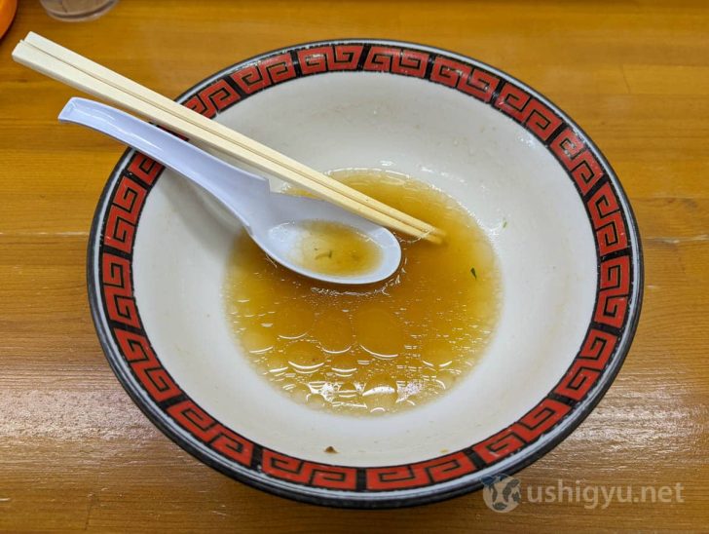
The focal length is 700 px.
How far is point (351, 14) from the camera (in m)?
0.407
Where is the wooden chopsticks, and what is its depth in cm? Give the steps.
Position in the image: (205, 132)
Edge pixels: (18, 44), (439, 240)
Apparent span = √((439 - 18)² + (240 - 44)²) = 464 px
True span ≈ 18.7 cm
Distance = focal length · true span / apparent span = 700 · 18.7 / 464 = 28.2 cm
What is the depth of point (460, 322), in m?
0.315
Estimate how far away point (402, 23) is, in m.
0.406
